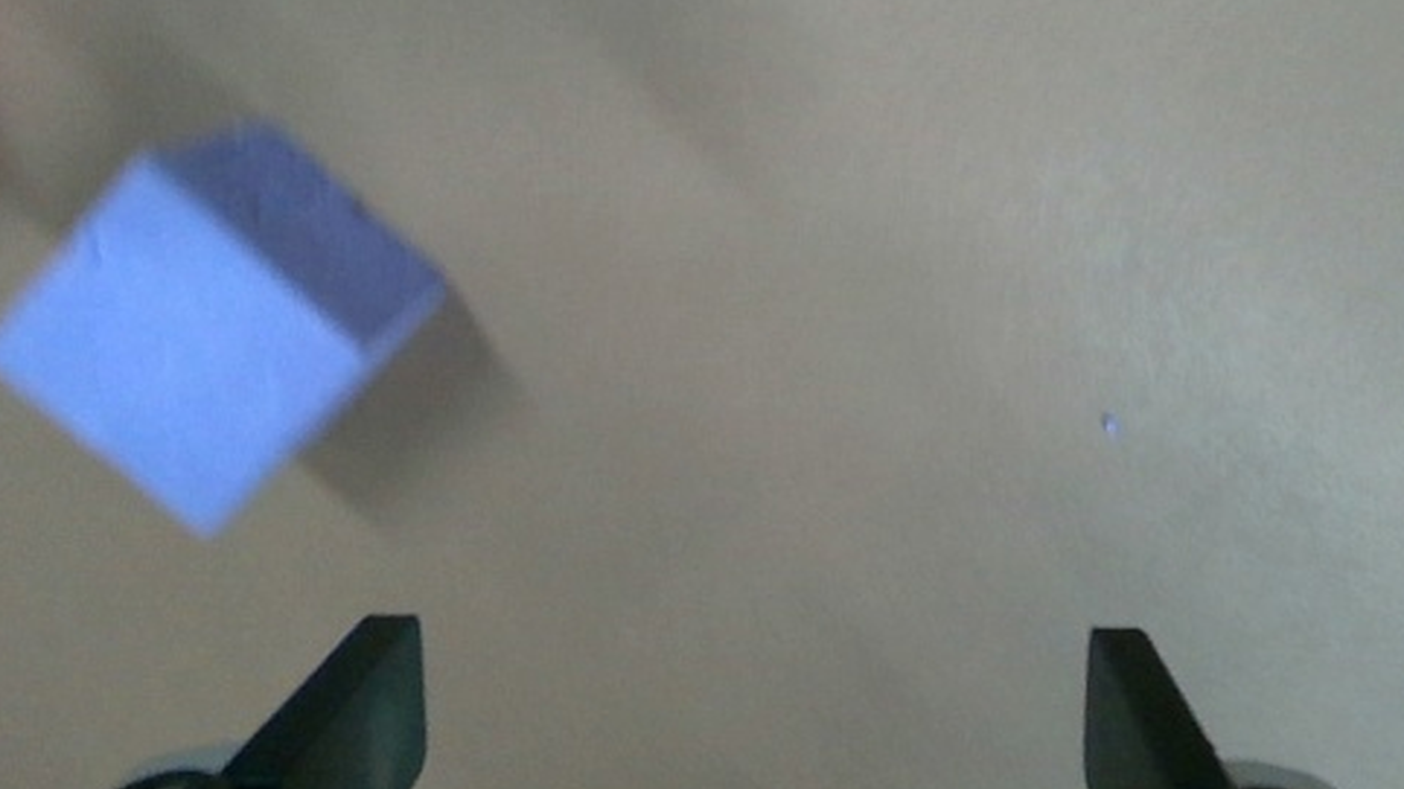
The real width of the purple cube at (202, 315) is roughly 6.5 cm.
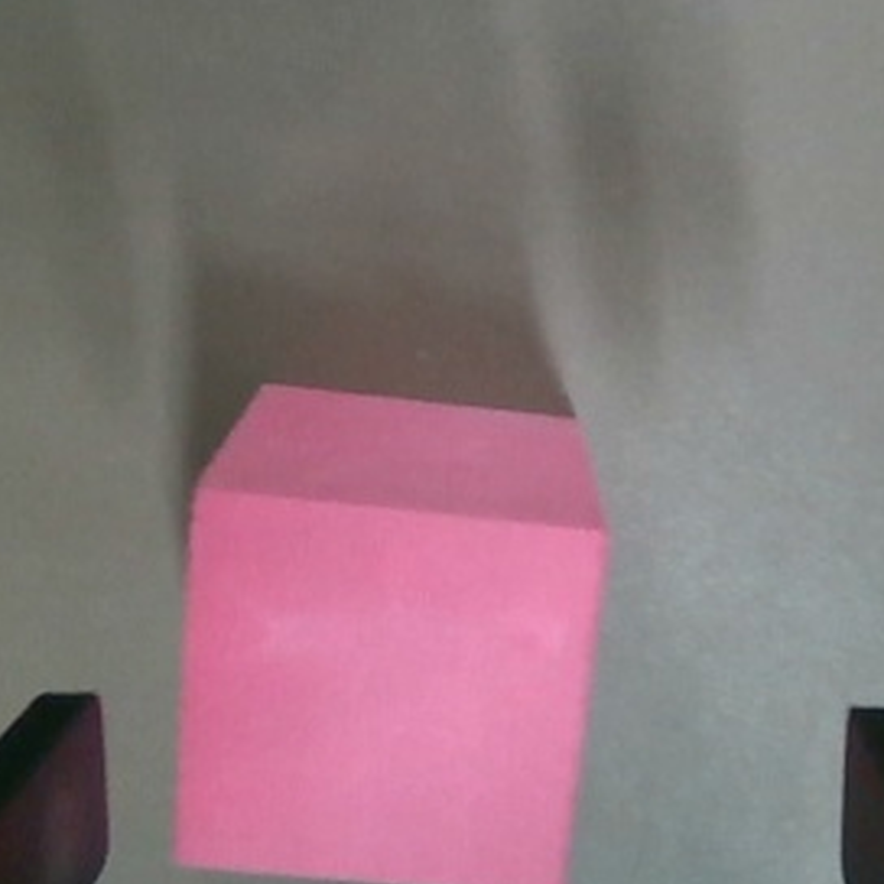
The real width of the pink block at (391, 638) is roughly 5.8 cm.
